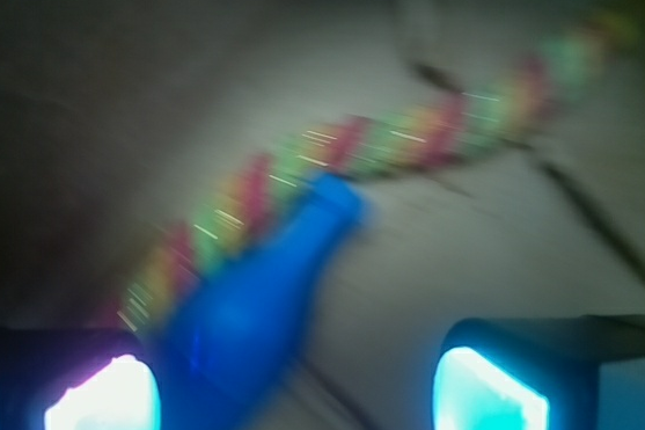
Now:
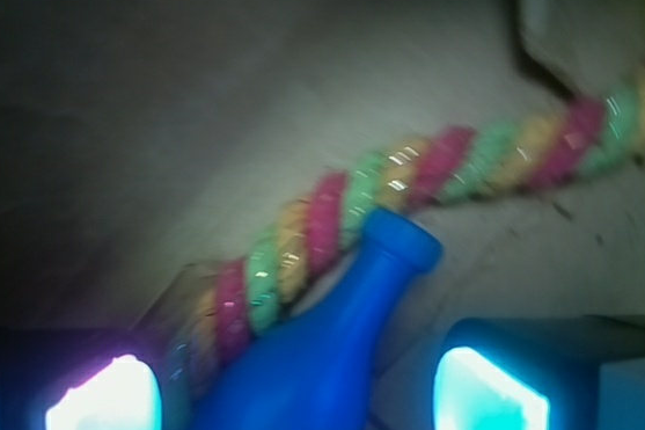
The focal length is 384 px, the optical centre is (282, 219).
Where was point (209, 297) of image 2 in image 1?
[164, 253]
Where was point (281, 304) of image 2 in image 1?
[225, 258]
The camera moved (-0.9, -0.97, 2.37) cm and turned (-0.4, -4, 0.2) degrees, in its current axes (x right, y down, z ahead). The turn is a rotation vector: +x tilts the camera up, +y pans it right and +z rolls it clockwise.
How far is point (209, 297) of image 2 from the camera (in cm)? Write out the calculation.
In image 1: (164, 253)
Lens distortion: small
Without the rotation = (164, 253) rotated by (0.4, 4, -0.2) degrees = (193, 250)
Shift in y = 250 - 297 = -47 px
Pixels from centre = 250 - 219 = 31 px
Depth = (focal length * move down - pixels from centre * move ahead) / shift = (384 * (-0.97) - 31 * 2.37) / (-47) = (-372.48 - 73.47) / (-47) = -445.95 / (-47) = 9.5 cm
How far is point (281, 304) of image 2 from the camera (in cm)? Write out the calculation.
In image 1: (225, 258)
Lens distortion: small
Without the rotation = (225, 258) rotated by (0.4, 4, -0.2) degrees = (252, 255)
Shift in y = 255 - 304 = -49 px
Pixels from centre = 255 - 219 = 36 px
Depth = (focal length * move down - pixels from centre * move ahead) / shift = (384 * (-0.97) - 36 * 2.37) / (-49) = (-372.48 - 85.32) / (-49) = -457.8 / (-49) = 9.3 cm
